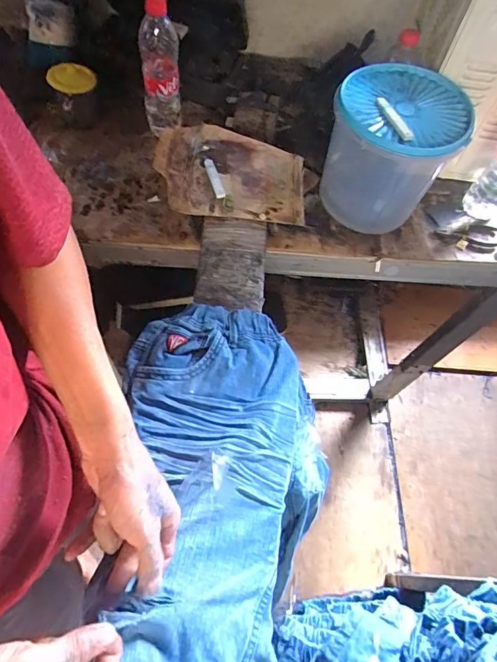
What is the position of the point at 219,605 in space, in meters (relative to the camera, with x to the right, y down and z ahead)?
(-0.027, 0.257, 0.420)

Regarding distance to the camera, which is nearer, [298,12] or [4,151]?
[4,151]

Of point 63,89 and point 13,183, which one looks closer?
point 13,183

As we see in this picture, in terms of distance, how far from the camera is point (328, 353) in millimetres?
1496

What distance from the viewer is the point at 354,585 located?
125.0 cm

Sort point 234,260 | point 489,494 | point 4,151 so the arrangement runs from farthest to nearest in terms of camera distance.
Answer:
point 489,494 > point 234,260 > point 4,151

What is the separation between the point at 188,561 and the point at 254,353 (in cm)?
23.2

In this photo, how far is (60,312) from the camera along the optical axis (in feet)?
1.163

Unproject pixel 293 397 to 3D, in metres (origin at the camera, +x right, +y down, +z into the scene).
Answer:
(0.056, 0.080, 0.526)

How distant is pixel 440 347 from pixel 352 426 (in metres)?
0.459

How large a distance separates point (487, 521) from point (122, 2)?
1.654 m

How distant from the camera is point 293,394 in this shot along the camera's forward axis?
526 mm

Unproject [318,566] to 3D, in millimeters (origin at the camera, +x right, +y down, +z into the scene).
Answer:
(208, 684, 1284)

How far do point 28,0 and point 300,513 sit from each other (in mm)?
972

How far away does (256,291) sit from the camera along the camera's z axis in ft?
1.931

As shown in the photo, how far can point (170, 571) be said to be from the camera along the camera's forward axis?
0.420 metres

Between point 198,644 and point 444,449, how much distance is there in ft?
4.136

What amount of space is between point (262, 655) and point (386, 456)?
1.074 metres

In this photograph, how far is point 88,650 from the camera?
344mm

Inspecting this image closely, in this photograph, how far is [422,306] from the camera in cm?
158.8

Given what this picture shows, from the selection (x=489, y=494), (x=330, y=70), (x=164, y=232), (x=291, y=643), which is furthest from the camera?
(x=489, y=494)

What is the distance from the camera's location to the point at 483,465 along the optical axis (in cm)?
142.6

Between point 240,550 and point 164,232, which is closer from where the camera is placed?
point 240,550
